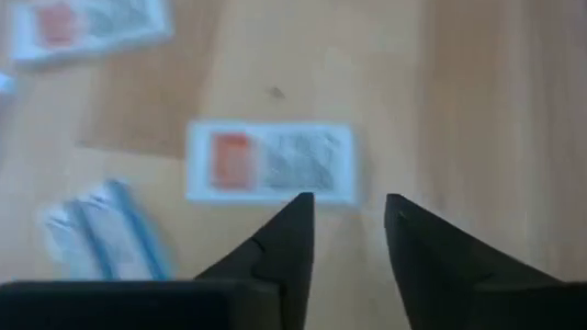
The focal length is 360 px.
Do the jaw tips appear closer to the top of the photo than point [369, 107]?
no

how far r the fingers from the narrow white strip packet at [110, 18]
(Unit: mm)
132

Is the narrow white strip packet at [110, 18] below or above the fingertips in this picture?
above

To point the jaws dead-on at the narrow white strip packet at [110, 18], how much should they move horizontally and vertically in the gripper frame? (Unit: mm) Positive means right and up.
[-100, 54]

